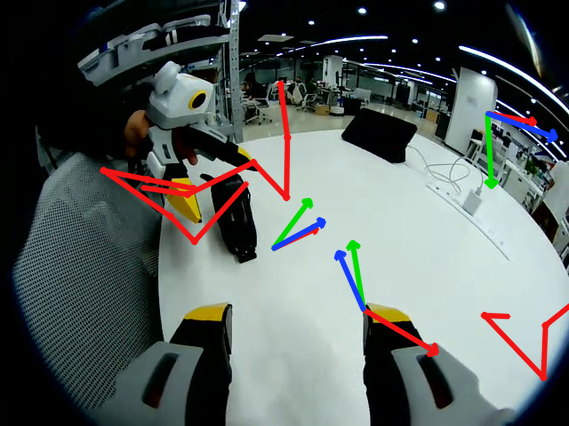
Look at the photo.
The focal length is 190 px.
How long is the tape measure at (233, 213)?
0.113 m.
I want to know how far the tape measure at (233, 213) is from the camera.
0.221 m.
